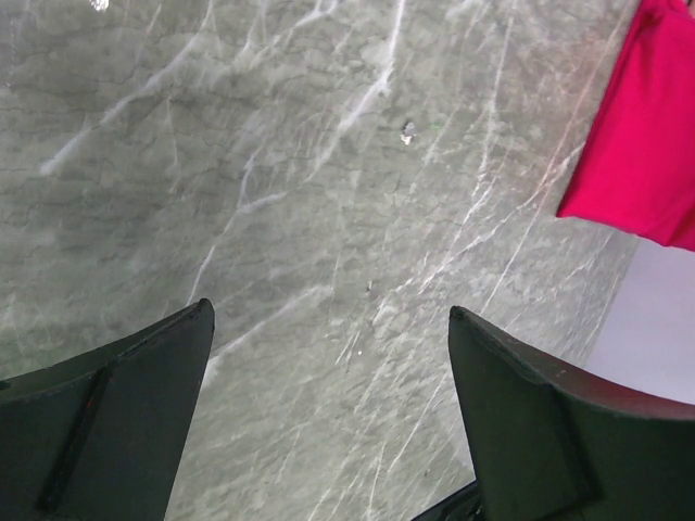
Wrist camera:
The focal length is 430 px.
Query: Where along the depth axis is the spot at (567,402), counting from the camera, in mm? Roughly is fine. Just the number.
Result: 71
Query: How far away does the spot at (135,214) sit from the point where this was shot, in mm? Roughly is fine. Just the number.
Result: 186
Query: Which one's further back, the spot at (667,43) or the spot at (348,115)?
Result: spot at (667,43)
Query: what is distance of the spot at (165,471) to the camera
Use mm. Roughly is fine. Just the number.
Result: 113
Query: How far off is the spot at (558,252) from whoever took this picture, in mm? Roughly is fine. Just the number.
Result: 490
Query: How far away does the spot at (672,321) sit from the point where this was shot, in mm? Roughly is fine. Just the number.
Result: 669
